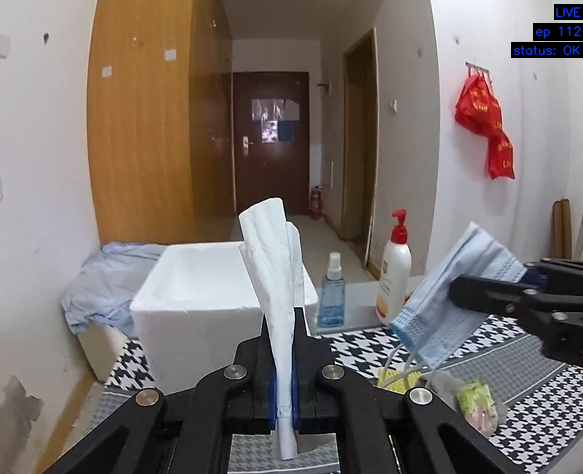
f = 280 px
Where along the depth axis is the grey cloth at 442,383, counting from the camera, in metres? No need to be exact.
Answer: 0.3
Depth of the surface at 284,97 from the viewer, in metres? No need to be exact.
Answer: 3.5
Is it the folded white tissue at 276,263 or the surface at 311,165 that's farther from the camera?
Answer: surface at 311,165
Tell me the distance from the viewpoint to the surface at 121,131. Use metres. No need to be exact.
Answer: 1.2
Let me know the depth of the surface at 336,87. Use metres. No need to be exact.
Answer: 2.9
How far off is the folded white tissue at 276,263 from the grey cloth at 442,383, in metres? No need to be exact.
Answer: 0.3
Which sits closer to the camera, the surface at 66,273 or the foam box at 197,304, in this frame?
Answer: foam box at 197,304
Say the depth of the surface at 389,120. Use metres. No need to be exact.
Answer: 1.8
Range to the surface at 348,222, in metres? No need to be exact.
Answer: 3.0
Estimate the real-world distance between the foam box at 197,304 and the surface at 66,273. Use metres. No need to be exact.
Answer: 1.2
